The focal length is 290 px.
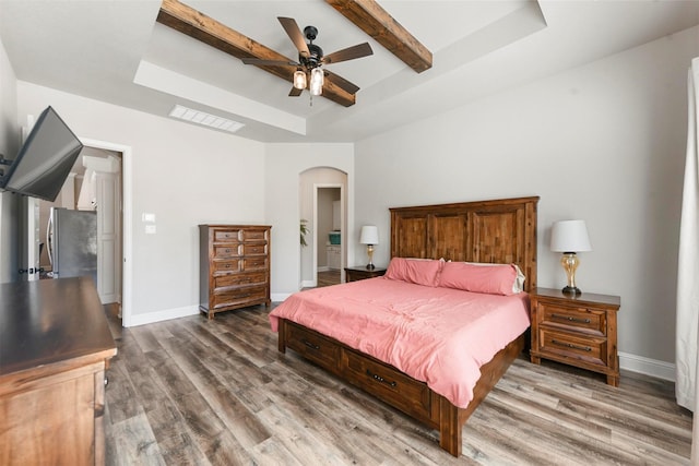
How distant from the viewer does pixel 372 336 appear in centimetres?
204

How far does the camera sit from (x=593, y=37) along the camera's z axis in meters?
2.42

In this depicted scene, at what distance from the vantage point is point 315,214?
6.97 m

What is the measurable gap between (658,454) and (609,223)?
1859mm

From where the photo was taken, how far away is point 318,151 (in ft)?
17.1

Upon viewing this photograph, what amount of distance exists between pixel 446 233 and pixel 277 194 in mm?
3011

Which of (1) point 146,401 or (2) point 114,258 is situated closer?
(1) point 146,401

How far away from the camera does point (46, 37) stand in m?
2.33

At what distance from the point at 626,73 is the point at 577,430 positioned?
3.02 meters

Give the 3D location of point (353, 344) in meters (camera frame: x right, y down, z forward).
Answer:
(0.03, 0.81, 2.12)

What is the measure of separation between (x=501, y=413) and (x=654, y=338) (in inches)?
66.2

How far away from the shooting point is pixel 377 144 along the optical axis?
4781mm

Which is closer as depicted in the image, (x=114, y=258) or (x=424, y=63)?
(x=424, y=63)

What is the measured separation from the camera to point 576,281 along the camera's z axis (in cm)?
288

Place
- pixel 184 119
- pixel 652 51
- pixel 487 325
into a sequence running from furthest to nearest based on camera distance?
pixel 184 119, pixel 652 51, pixel 487 325

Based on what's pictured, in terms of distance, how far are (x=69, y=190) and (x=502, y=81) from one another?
8854 millimetres

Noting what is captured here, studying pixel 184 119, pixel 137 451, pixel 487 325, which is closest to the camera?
pixel 137 451

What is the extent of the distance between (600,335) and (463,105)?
2875mm

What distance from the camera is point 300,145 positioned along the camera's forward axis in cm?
521

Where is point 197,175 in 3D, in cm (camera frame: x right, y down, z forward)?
(-232, -88, 441)

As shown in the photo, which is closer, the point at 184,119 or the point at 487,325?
the point at 487,325

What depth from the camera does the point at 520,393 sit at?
7.36 ft

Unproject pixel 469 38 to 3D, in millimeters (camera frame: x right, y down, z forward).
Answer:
(1137, -1849, 2752)
